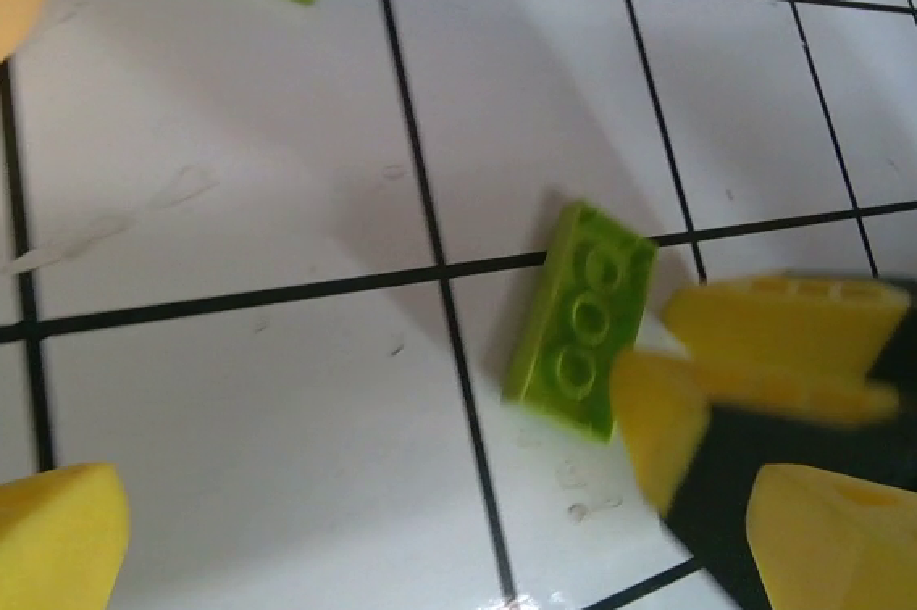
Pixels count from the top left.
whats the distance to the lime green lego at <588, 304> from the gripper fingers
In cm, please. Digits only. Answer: 10.2
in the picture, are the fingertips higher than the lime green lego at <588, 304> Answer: no
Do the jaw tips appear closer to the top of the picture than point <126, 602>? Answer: yes
